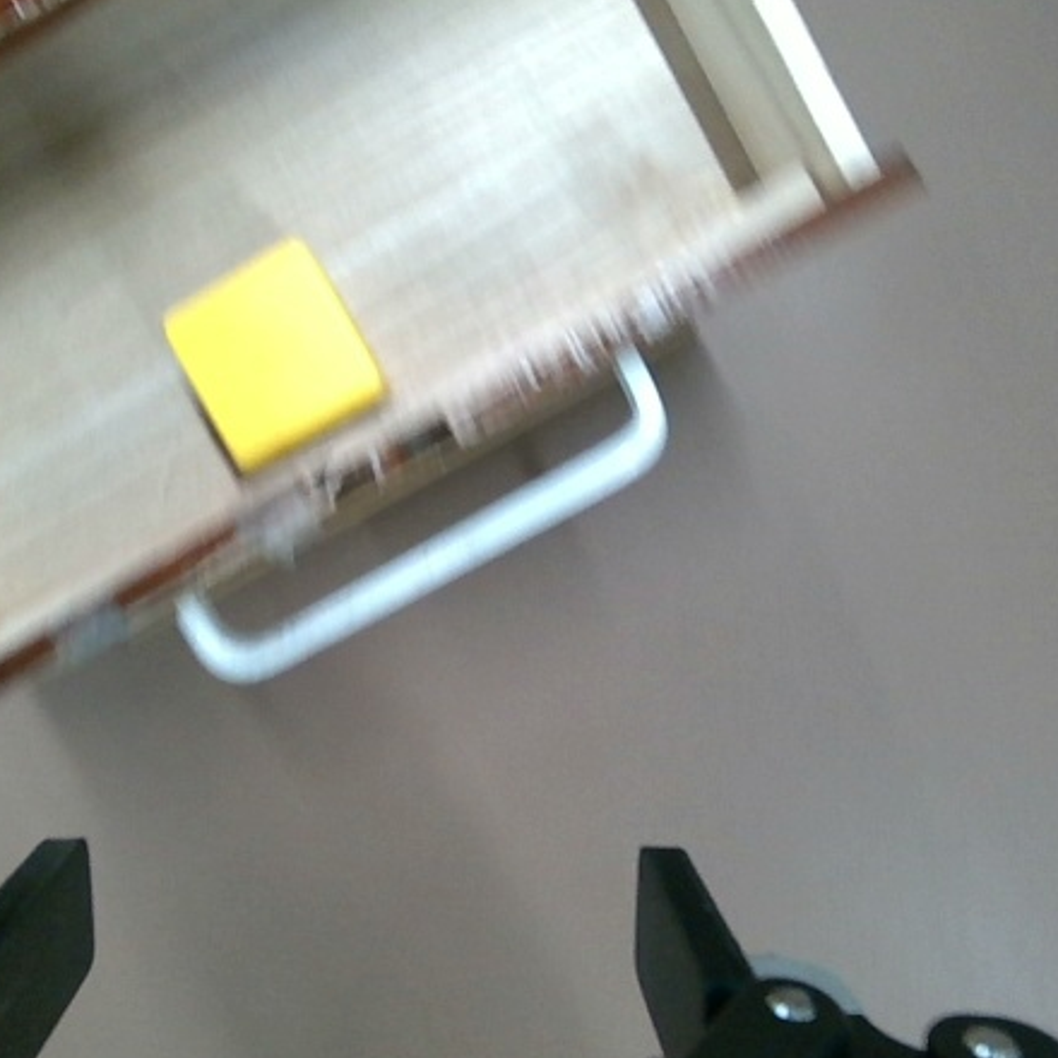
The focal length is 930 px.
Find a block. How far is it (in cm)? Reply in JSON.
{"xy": [275, 349], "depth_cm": 27.3}
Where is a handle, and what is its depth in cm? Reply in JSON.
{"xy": [453, 563], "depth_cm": 28.9}
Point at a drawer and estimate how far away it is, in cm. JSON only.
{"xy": [18, 359], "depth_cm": 31.9}
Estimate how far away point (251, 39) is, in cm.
30.8
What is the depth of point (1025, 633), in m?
0.43
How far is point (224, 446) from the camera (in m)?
0.28
